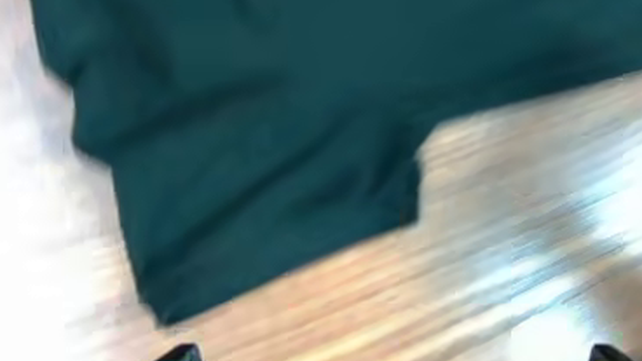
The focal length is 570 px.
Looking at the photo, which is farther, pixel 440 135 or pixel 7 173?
pixel 440 135

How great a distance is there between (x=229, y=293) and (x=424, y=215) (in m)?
0.115

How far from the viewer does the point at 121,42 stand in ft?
0.899

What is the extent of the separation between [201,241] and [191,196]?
0.024 meters

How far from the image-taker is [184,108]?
11.22 inches

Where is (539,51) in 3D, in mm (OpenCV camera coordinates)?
(132, -78, 326)

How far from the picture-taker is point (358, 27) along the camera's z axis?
29.9 cm

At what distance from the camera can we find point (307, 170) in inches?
11.93

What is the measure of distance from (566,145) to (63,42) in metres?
0.279

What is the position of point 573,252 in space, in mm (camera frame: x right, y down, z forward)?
(164, 47, 351)

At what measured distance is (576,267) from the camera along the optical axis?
1.160 ft

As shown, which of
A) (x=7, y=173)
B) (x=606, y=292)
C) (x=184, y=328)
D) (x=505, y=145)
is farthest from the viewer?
(x=606, y=292)

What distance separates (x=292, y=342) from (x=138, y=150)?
129mm

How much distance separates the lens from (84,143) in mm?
277

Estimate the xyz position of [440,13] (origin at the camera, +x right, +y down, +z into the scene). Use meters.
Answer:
(0.067, -0.093, 0.308)

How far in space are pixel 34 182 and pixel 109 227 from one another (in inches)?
1.48

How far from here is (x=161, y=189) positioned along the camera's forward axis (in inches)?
11.32

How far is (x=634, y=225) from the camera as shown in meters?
0.360

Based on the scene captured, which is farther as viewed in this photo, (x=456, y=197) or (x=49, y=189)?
(x=456, y=197)

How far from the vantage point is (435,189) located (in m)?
0.322

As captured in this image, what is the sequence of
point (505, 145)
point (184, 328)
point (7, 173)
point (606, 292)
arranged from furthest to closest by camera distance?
point (606, 292) > point (505, 145) > point (184, 328) > point (7, 173)

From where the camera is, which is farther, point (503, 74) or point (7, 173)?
point (503, 74)

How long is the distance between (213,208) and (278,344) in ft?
0.272
